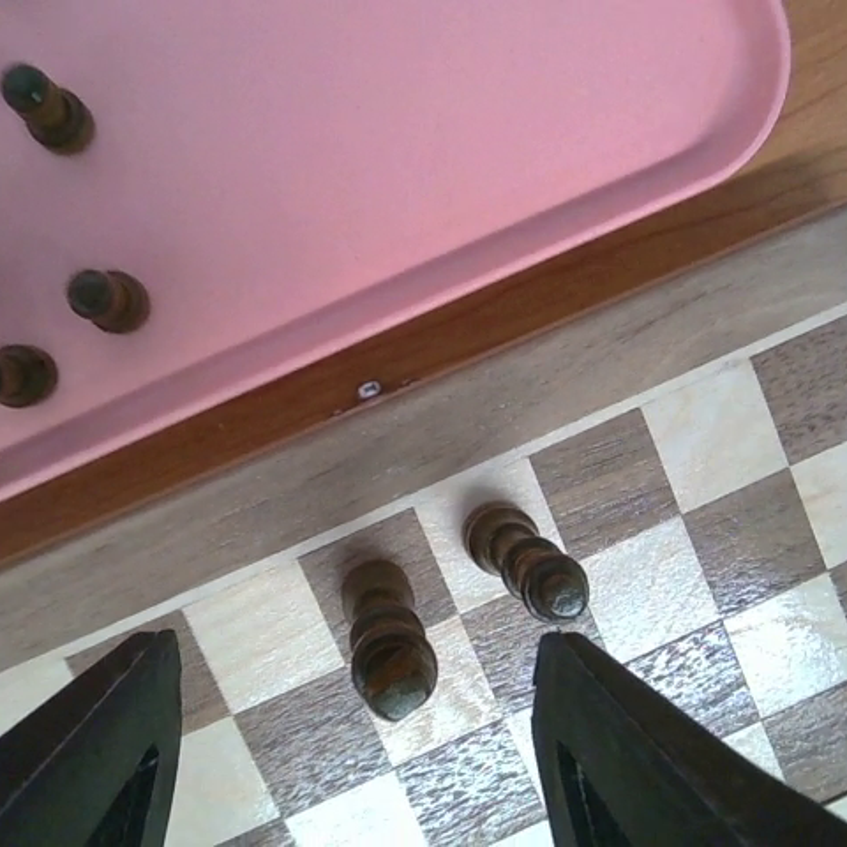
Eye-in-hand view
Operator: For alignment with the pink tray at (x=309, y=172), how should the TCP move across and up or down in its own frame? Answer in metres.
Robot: Shift 0.014 metres left and 0.056 metres up.
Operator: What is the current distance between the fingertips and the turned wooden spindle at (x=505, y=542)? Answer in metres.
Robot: Roughly 0.064 metres.
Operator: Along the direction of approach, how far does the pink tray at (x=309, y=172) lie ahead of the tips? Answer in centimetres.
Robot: Approximately 12.1 centimetres.
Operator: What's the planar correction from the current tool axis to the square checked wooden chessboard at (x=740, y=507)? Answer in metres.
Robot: Go 0.096 metres right and 0.020 metres down.
